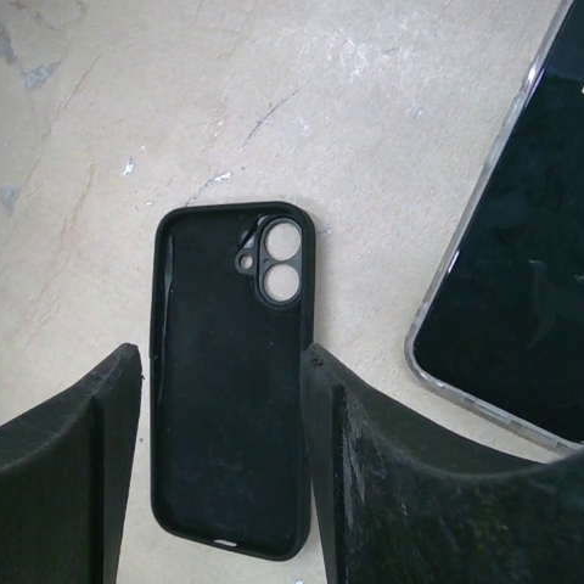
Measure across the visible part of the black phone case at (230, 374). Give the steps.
True span ≈ 15.6 cm
Edge pixels: (227, 549), (234, 205)
Span in pixels = √((234 - 227)² + (549 - 205)²) = 344 px
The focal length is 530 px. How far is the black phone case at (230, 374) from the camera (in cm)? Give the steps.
Depth = focal length × true span / span in pixels = 530 × 15.6 / 344 = 24.0 cm
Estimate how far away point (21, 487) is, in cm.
6.2
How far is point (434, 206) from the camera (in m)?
0.204
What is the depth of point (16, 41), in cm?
30.1
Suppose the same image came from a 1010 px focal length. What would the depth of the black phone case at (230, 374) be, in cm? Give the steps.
Depth = focal length × true span / span in pixels = 1010 × 15.6 / 344 = 45.8 cm
